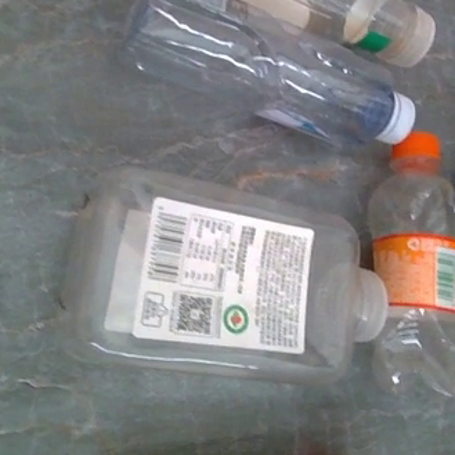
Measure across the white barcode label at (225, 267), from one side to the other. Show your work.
Physical size: about 5.9 cm
Edge pixels: (217, 345), (232, 213)
Size in the image = sqrt((232 - 217)^2 + (345 - 213)^2) = 133 px
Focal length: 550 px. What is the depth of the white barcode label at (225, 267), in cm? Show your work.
Distance from the camera = focal length * physical size / size in the image = 550 * 5.9 / 133 = 24.4 cm
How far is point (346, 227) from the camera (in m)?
0.28
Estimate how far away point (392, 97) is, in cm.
33.0
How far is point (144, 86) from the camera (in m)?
0.31
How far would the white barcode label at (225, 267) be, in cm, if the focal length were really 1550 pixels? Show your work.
Distance from the camera = focal length * physical size / size in the image = 1550 * 5.9 / 133 = 68.8 cm
